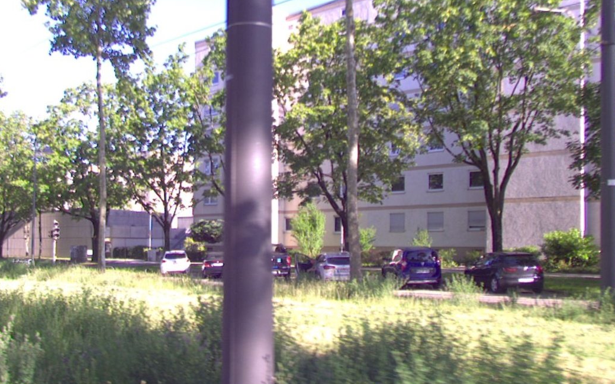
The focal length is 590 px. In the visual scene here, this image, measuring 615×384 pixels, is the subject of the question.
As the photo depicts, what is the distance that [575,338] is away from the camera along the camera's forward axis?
29.8ft

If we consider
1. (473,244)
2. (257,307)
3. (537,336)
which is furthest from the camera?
(473,244)

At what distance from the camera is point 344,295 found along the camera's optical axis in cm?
1451

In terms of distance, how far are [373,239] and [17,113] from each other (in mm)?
42044

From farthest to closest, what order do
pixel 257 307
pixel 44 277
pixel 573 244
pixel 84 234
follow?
pixel 84 234, pixel 573 244, pixel 44 277, pixel 257 307

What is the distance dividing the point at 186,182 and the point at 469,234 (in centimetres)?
1989

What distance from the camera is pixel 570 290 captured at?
22605 millimetres

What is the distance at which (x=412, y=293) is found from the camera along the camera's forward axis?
16.0 metres

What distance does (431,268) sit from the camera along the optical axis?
23819mm

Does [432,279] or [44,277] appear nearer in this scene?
[44,277]

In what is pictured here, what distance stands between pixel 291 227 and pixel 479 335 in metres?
35.7

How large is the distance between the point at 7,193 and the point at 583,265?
4755cm

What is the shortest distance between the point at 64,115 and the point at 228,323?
4095 centimetres

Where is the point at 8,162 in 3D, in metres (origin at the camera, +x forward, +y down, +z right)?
(59.44, -3.07, -31.41)

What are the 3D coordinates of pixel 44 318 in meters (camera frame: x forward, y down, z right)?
(7.97, 1.73, -3.75)

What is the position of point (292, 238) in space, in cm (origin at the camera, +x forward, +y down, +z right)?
(4926, 382, -131)

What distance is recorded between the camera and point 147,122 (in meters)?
42.5

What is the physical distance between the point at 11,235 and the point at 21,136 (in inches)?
816

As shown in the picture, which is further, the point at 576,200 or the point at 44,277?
the point at 576,200

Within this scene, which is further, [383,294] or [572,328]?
[383,294]

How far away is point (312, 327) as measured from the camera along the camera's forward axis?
9.66 metres

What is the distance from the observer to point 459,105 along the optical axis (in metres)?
29.2

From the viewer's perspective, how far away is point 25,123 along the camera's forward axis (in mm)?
62636
